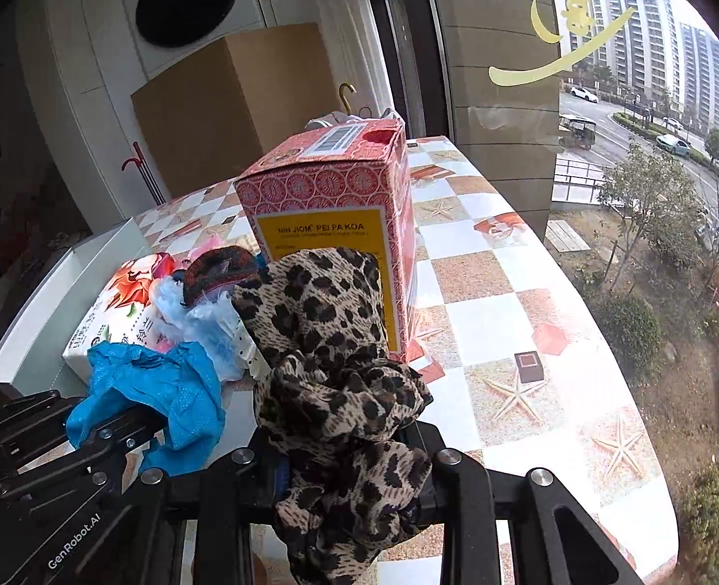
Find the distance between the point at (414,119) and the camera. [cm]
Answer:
121.8 cm
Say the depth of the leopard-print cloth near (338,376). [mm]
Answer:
88 mm
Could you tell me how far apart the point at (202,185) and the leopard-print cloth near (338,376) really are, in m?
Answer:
1.412 m
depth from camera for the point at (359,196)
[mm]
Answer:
132 mm
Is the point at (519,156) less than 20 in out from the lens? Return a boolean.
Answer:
False
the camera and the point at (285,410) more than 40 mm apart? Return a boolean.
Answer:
True
